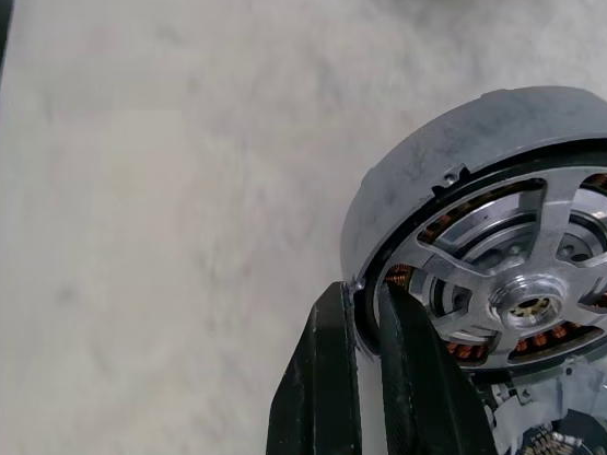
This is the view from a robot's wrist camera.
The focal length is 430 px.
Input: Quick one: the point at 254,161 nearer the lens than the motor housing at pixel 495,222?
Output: No
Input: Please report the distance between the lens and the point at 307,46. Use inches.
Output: 7.6 in
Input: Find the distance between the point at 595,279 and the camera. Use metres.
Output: 0.097 m
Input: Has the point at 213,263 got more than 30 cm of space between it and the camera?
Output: No
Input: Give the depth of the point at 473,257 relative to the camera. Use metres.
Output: 0.091 m
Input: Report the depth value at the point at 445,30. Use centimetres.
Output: 19.8 cm
